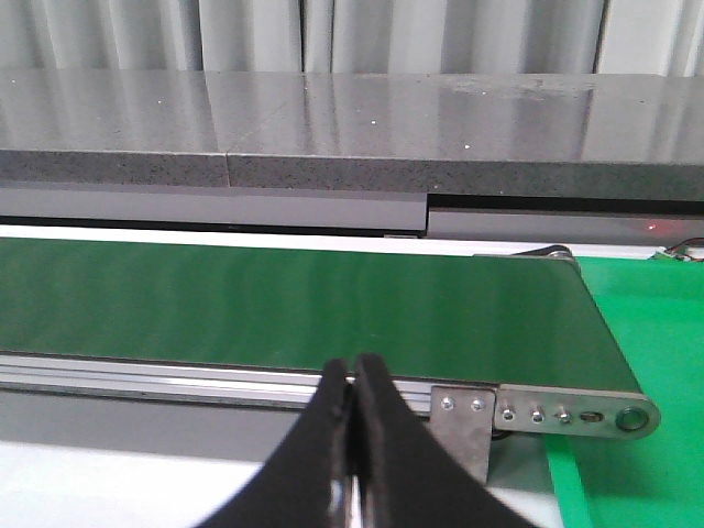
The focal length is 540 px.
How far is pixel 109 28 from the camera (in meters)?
1.171

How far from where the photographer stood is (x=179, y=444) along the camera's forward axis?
350 mm

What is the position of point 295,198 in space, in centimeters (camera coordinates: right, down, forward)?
(-6.0, -6.0, 61.5)

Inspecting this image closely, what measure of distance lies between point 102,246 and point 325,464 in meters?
0.421

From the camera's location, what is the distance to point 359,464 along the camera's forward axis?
94 millimetres

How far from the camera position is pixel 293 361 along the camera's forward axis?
0.310m

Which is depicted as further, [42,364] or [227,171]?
[227,171]

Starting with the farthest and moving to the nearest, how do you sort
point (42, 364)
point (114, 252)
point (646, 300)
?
point (646, 300)
point (114, 252)
point (42, 364)

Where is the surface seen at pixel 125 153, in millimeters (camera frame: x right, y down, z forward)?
(-245, -108, 601)

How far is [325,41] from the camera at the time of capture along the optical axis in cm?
111.7

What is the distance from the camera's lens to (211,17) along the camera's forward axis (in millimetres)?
1129

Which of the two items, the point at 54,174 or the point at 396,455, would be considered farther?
the point at 54,174

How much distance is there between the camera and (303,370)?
11.95 inches

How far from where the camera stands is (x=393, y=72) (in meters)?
1.158

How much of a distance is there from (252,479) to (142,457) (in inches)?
12.17

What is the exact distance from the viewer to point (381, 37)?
1142 mm

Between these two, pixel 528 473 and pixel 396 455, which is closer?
pixel 396 455

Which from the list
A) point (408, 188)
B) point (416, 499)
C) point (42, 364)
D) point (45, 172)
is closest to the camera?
point (416, 499)

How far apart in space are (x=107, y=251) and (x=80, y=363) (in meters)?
0.142

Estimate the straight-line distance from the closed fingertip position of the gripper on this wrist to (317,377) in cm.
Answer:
18.9

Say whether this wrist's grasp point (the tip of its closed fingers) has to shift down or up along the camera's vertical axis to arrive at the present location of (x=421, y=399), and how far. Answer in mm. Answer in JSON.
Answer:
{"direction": "down", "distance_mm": 50}

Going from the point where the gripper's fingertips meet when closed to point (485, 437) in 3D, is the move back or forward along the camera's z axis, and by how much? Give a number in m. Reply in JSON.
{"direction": "forward", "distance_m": 0.185}

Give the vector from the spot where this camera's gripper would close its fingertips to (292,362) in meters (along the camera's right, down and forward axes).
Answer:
(-0.035, 0.031, 0.192)

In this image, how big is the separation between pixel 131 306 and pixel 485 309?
235mm

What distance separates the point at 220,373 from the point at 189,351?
0.026 meters

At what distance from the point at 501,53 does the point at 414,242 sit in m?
0.668

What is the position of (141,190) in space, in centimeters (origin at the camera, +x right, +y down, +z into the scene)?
(-23.9, -7.0, 62.8)
